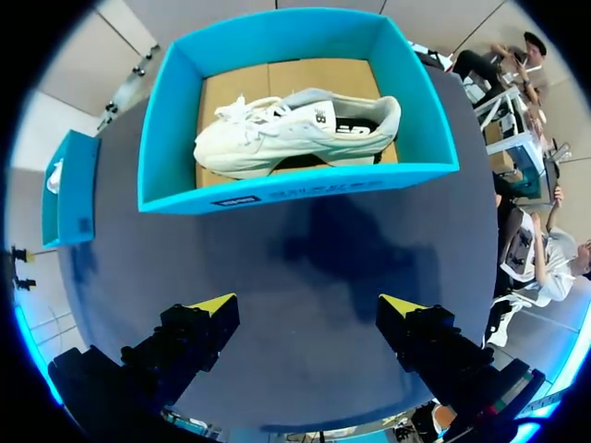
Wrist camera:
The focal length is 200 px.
Roughly how far is pixel (176,111) from the white sneaker at (295,130) in the actual scene?
A. 0.212 metres
B. 0.106 metres
A.
Depth to the white sneaker at (295,130), please.
A. 0.306 metres
B. 0.189 metres
B.
How far away does pixel (284,347) sit from the point where this was shot?
A. 0.309 metres
B. 0.082 metres
C. 0.159 metres
D. 0.601 metres
A.
